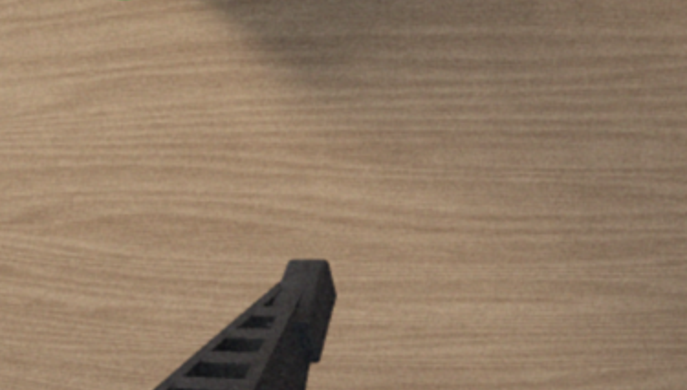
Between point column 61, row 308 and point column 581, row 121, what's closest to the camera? point column 581, row 121
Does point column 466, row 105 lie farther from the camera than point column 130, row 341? no
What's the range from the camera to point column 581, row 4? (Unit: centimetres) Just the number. 26.9
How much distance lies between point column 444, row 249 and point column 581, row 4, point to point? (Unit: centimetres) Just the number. 15.8
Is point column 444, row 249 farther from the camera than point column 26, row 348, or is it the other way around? point column 26, row 348
